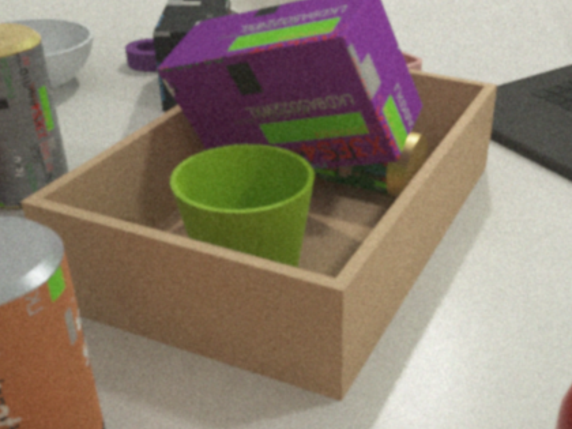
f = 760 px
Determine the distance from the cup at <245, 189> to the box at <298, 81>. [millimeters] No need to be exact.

About 79 millimetres.

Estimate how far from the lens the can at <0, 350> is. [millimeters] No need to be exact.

About 307 millimetres.

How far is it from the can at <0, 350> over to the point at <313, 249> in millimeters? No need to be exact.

About 257 millimetres.

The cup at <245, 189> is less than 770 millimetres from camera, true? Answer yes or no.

Yes.

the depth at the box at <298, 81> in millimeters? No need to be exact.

About 482 millimetres.

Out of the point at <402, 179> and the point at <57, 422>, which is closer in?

The point at <57, 422>.

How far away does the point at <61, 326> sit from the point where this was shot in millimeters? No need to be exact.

About 325 millimetres.

